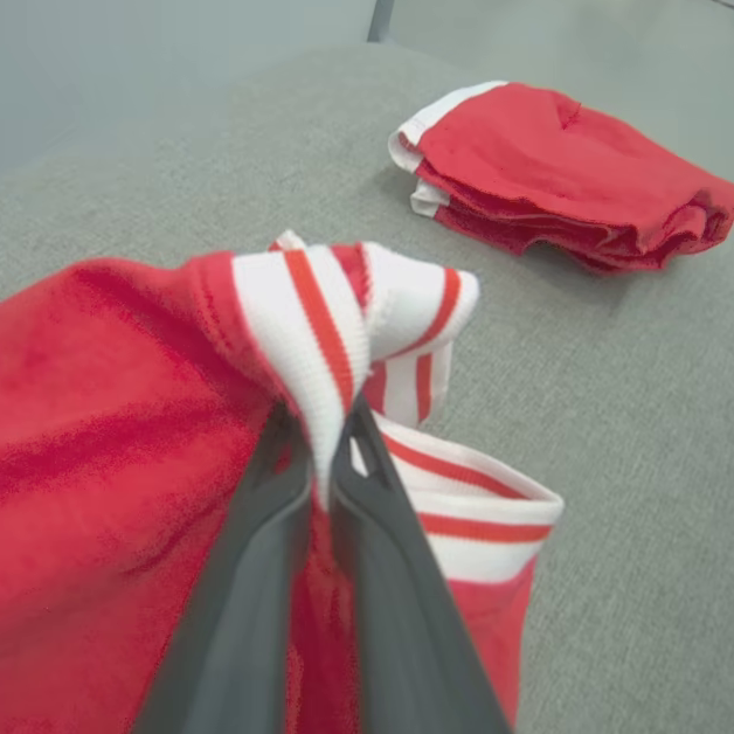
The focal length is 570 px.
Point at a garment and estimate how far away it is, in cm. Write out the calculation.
Location: (540, 172)
Edge pixels: (407, 121), (714, 244)
Size in pixels = √((714 − 407)² + (244 − 121)²) = 331 px
Actual size ≈ 16.9 cm
Distance = focal length × actual size / size in pixels = 570 × 16.9 / 331 = 29.1 cm
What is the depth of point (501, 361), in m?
0.252
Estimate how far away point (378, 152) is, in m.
0.339
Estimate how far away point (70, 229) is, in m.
0.259
